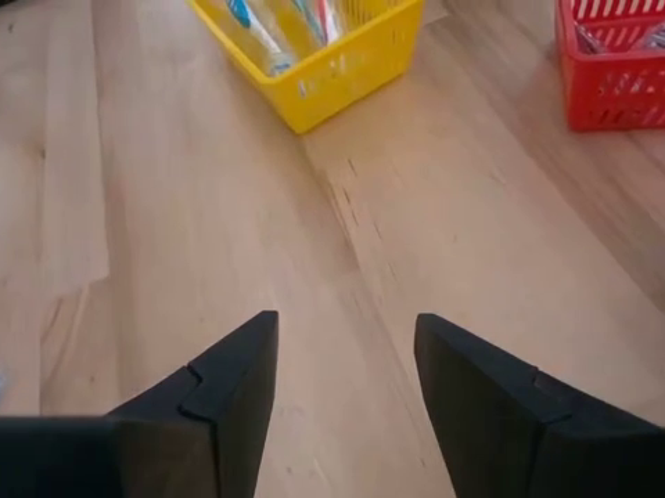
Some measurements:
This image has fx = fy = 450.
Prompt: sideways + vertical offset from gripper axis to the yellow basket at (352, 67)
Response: 12 millimeters to the right; 65 millimeters up.

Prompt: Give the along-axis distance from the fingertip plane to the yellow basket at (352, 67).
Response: 189 millimeters.

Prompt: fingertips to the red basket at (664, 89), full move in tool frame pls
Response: 156 millimeters to the right; 54 millimeters up; 130 millimeters forward.

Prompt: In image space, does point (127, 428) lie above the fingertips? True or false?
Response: False.

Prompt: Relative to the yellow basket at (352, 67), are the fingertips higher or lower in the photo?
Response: Lower.

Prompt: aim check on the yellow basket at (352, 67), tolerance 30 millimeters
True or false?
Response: False.

